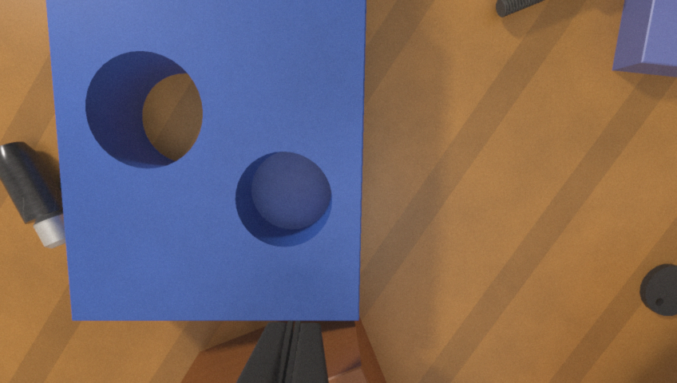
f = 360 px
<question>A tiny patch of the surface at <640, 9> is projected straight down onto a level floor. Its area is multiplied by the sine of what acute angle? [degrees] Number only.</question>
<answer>0</answer>
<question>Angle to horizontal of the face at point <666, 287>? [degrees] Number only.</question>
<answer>0</answer>
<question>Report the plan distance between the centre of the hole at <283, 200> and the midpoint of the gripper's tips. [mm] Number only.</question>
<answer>35</answer>
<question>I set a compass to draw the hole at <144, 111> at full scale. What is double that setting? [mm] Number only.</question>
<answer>41</answer>
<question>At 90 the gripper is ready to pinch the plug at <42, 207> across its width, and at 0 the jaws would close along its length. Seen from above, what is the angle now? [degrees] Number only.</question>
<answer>65</answer>
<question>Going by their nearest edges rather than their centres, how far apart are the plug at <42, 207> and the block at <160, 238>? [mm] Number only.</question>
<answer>18</answer>
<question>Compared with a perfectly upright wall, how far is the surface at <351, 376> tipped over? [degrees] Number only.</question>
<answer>88</answer>
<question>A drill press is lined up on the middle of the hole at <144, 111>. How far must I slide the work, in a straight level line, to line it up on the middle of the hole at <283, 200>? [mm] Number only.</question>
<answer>58</answer>
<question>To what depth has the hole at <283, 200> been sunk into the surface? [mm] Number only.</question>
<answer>29</answer>
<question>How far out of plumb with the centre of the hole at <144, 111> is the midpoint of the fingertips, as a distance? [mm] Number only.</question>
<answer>86</answer>
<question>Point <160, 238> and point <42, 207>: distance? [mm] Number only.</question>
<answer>65</answer>
